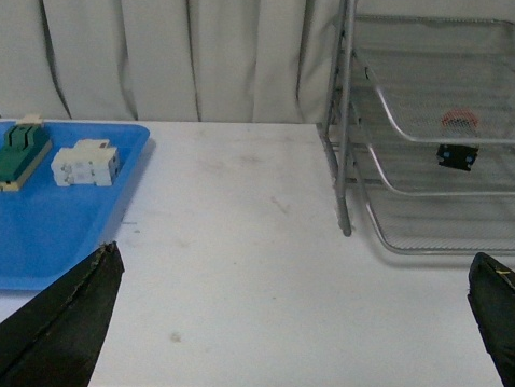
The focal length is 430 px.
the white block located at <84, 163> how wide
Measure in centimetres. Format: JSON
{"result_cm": 8.4}
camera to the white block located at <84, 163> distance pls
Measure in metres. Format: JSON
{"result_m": 0.556}
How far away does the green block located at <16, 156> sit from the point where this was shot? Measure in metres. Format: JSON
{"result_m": 0.576}
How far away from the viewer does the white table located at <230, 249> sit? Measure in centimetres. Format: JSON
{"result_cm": 47.5}
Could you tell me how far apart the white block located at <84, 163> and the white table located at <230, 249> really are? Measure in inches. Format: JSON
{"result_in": 9.0}
